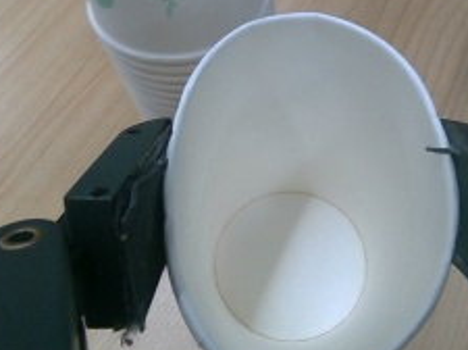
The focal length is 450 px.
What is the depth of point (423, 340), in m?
0.206
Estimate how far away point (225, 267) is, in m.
0.150
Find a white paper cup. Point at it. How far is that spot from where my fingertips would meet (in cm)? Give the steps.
Where the fingertips would meet: pixel (317, 166), depth ≈ 11.2 cm
White paper cup: pixel (310, 194), depth ≈ 16.1 cm
Ahead = object depth - fingertip depth = 16.1 - 11.2 = 4.9 cm
Right of the fingertips ≈ 0.2 cm
Down from the fingertips ≈ 1.1 cm
Straight-line distance = √(ahead² + right² + down²) = √(4.9² + 0.2² + 1.1²) = 5.0 cm
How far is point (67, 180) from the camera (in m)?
0.250
